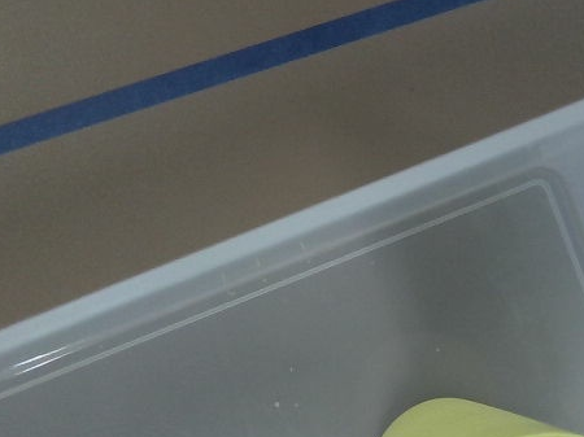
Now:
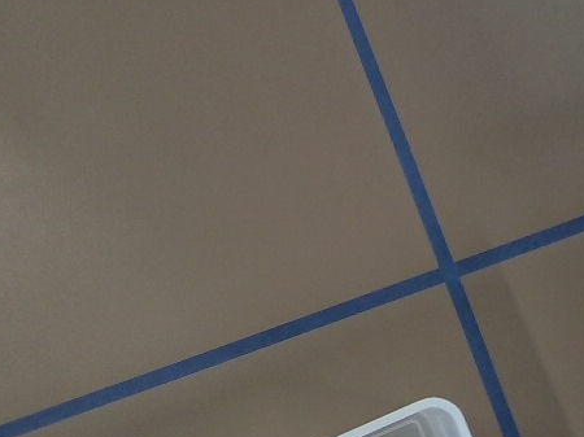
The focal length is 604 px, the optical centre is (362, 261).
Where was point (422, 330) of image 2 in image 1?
[555, 41]
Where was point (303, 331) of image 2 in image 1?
[362, 34]
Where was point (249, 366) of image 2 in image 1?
[274, 89]
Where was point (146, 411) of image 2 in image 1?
[98, 159]
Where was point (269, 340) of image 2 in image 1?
[306, 47]
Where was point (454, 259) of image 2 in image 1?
out of view
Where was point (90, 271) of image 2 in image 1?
out of view
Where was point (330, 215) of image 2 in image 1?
out of view
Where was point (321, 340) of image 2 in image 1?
[393, 51]
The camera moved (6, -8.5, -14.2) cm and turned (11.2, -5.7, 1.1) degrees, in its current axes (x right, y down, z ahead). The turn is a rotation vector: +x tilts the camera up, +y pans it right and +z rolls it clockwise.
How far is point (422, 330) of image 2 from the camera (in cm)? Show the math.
Match in image 1: (555, 41)
Lens distortion: small
Without the rotation = (555, 41) rotated by (-11.2, 5.7, -1.1) degrees = (609, 158)
Parallax in x = 609 - 422 = 187 px
Pixels from centre = 609 - 362 = 247 px
Depth = (focal length * move right - pixels from centre * move ahead) / parallax = (604 * 6 - 247 * (-14.2)) / 187 = (3624 - (-3507.4)) / 187 = 7131.4 / 187 = 38.1 cm
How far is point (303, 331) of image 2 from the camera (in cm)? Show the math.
Match in image 1: (362, 34)
Lens distortion: small
Without the rotation = (362, 34) rotated by (-11.2, 5.7, -1.1) degrees = (418, 160)
Parallax in y = 160 - 331 = -171 px
Pixels from centre = 160 - 261 = -101 px
Depth = (focal length * move down - pixels from centre * move ahead) / parallax = (604 * (-8.5) - (-101) * (-14.2)) / (-171) = (-5134 - 1434.2) / (-171) = -6568.2 / (-171) = 38.4 cm
